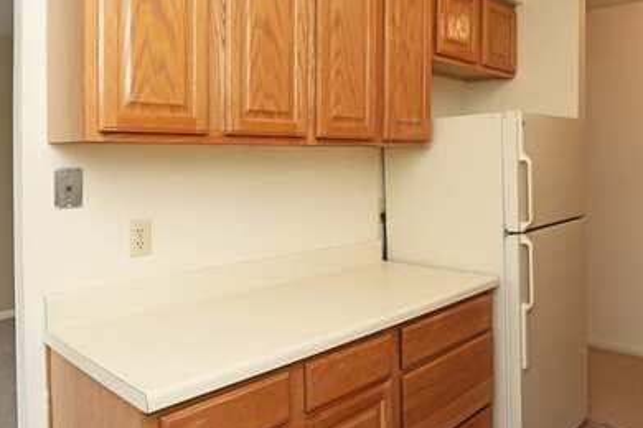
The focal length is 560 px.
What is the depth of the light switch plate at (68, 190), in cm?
161.3
